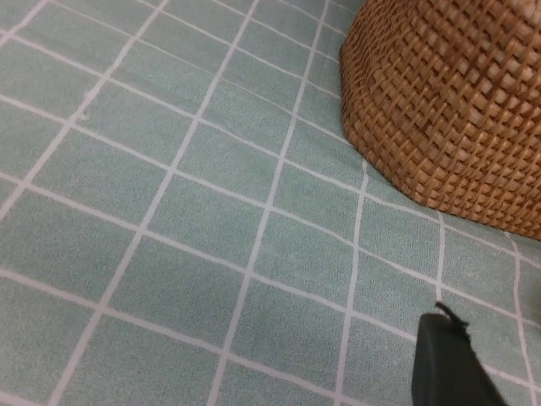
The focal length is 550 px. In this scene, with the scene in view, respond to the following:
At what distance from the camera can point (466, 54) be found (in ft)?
0.86

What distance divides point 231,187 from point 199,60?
0.10 m

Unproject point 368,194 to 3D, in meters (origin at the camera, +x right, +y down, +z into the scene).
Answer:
(0.054, -0.005, 0.302)

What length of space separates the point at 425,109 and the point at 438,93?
11 millimetres

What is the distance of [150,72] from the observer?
11.89 inches

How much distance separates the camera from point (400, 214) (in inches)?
11.87

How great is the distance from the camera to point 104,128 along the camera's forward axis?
26.3 cm

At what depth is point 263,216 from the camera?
0.863ft

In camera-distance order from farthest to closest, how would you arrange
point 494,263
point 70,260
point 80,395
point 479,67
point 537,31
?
point 494,263 > point 479,67 > point 537,31 > point 70,260 > point 80,395

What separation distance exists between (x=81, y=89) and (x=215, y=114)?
6.7cm

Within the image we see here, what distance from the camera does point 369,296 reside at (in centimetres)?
25.4

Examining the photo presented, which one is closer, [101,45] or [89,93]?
[89,93]

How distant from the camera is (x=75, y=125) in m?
0.26

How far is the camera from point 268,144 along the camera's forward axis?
299 mm

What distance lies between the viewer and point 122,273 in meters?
0.22

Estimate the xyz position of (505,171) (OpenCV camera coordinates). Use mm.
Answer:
(124, -17, 291)

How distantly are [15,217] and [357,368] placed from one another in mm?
147

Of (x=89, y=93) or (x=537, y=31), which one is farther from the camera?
(x=89, y=93)

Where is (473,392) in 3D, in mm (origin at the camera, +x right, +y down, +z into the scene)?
(30, 28, 81)

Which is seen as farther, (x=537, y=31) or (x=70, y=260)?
(x=537, y=31)

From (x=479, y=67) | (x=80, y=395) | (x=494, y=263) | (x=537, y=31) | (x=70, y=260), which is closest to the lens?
(x=80, y=395)

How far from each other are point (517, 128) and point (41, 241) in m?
0.22

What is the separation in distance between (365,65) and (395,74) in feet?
0.11
